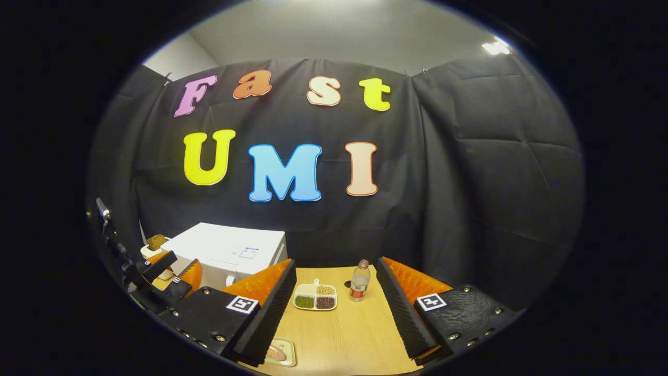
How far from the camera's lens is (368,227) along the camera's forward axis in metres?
0.72

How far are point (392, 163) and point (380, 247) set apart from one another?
0.46 m

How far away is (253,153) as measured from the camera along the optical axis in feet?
2.01

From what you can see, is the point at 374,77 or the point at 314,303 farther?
the point at 374,77

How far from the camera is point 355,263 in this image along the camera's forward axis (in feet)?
2.45

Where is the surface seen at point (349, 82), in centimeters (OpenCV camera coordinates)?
(7.5, -62.6, 66.4)

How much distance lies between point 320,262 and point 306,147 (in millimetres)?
597

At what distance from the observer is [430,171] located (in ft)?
1.85

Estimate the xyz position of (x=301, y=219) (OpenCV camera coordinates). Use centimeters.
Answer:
(-13.9, 13.0, 68.4)

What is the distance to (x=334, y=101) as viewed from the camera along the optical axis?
0.66 metres

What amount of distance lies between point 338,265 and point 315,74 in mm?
1083

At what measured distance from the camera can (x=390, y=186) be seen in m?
0.72

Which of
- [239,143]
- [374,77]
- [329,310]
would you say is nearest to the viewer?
[329,310]

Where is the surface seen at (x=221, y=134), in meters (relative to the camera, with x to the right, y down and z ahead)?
(-0.496, -0.282, 0.558)

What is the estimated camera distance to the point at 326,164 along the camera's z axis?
68.3 centimetres

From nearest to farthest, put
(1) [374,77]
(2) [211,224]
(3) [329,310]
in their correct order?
(3) [329,310]
(2) [211,224]
(1) [374,77]

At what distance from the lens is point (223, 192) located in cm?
59.6

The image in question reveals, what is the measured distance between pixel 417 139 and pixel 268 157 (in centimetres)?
64.5

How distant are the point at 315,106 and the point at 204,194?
2.198 ft

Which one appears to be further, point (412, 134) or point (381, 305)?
point (412, 134)

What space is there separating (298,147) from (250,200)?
32.5cm

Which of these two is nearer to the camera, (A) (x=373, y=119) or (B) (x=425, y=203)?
(B) (x=425, y=203)

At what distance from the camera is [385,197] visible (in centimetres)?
72.1
